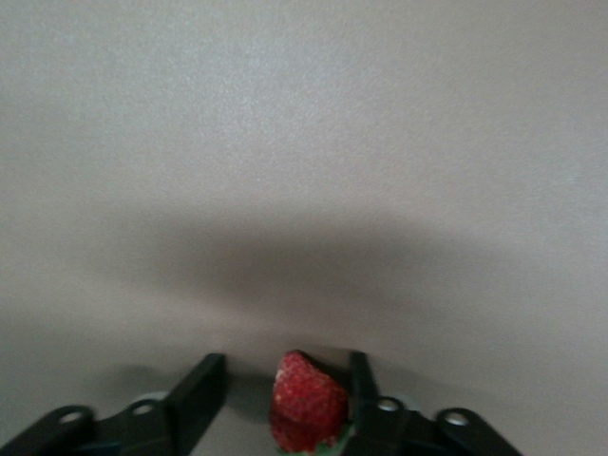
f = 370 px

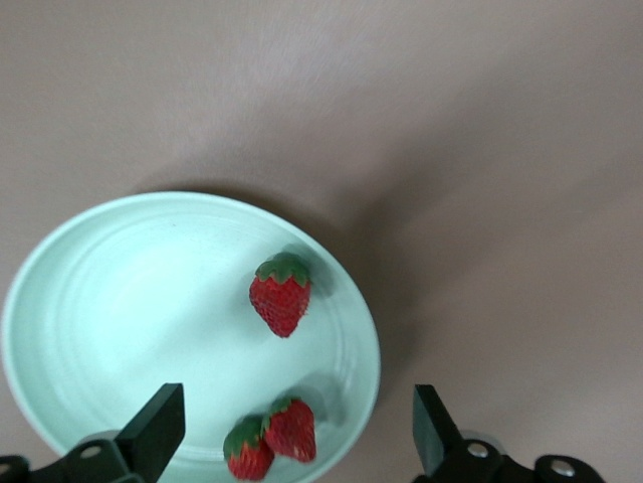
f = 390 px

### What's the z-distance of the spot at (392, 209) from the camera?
About 21.1 cm

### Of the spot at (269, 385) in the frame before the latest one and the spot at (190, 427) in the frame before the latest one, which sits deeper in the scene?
The spot at (269, 385) in the frame before the latest one

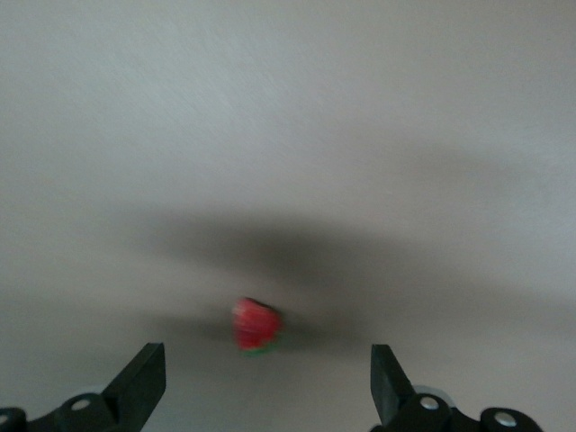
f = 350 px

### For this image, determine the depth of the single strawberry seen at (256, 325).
About 23.6 cm

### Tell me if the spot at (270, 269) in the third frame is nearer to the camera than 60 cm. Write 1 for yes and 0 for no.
1

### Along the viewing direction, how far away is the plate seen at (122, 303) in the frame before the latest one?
About 21.9 cm

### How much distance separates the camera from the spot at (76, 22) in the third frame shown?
About 20.3 cm

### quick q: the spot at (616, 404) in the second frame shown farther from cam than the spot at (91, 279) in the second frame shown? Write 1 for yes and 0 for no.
1

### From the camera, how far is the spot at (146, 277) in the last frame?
About 23.0 cm

